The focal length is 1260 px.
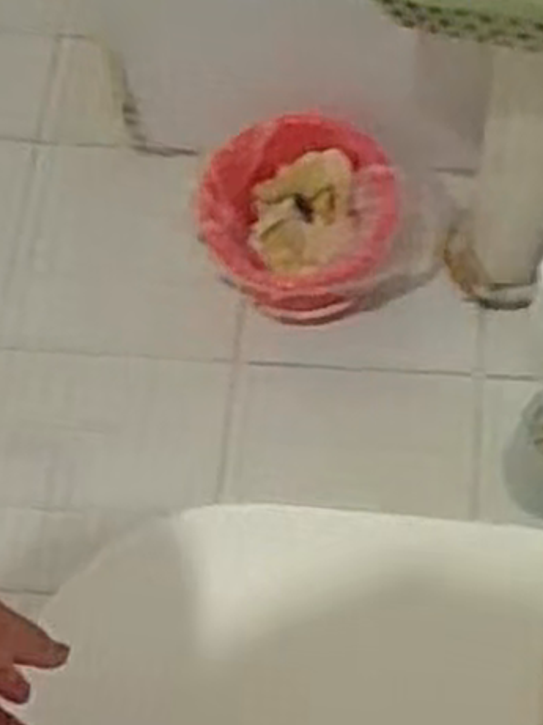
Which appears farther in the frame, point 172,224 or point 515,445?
point 172,224

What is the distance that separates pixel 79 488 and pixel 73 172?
44.6cm

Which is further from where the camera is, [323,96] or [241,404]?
[323,96]

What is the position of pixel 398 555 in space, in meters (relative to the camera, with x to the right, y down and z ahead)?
(0.107, 0.162, 1.049)

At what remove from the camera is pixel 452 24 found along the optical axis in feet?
3.264

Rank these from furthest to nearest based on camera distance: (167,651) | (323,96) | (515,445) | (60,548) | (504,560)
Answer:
(323,96)
(60,548)
(515,445)
(167,651)
(504,560)

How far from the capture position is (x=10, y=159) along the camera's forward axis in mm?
1819

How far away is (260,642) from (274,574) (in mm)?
61

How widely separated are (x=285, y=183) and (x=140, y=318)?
27.6 centimetres

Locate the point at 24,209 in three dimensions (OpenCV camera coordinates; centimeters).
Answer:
(-34.0, -21.1, 176.9)

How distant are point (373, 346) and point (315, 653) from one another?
60.3cm

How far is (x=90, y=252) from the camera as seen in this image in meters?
1.702

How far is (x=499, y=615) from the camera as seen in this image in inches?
40.20

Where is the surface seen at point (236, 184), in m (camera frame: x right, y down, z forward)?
(-0.042, -0.216, 1.532)

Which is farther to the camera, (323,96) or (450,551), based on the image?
(323,96)

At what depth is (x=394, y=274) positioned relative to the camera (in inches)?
58.07

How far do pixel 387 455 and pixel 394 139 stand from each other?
459 millimetres

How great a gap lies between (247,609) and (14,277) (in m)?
0.766

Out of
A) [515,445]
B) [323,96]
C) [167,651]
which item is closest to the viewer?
[167,651]

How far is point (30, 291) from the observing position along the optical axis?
5.559 ft

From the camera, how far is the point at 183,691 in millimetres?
1115

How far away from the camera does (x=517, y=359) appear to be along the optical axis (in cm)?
158.2

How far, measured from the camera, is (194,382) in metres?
1.614
